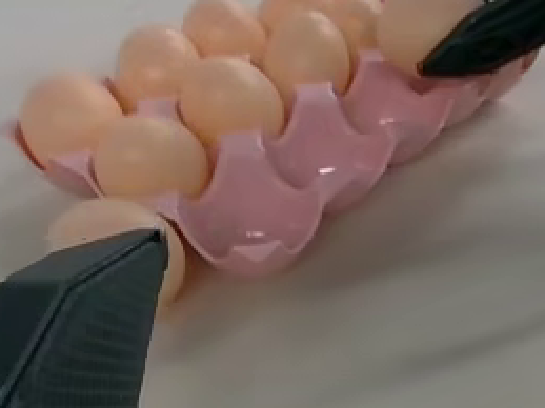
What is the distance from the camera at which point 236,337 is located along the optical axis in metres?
0.28

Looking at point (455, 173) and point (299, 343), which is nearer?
point (299, 343)

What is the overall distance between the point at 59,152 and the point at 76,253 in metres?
0.22

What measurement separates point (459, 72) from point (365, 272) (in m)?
0.09

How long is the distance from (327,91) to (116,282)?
229mm

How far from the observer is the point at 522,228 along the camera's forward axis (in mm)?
324

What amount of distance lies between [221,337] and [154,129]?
0.241ft

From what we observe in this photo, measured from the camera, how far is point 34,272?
0.09 m

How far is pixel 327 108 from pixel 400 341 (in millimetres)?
90

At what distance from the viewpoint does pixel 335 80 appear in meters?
0.32

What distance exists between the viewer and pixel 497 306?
28.9 cm

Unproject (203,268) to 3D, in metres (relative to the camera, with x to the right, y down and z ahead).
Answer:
(-0.025, 0.024, 0.313)

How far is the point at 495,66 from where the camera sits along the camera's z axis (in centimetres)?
31.5

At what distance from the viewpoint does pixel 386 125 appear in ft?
1.06

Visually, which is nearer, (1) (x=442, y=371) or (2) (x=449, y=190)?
(1) (x=442, y=371)

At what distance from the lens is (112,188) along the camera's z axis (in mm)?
288

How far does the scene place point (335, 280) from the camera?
0.31 metres

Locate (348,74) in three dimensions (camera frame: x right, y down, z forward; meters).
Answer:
(0.030, -0.051, 0.328)

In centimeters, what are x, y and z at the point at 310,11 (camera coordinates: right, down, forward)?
(1.5, -7.6, 33.0)

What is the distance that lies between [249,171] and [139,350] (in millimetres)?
197
